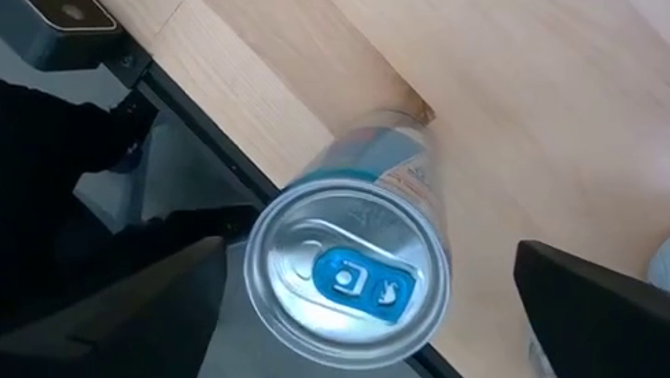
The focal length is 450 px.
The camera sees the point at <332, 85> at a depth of 22.9 cm.
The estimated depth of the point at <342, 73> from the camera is 22.6 cm.
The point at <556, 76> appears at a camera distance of 20.8 cm.
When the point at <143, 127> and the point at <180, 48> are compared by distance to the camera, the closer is the point at <180, 48>.
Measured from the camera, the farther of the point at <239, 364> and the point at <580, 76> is the point at <239, 364>.
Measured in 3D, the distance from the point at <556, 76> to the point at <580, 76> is 1.0 cm.
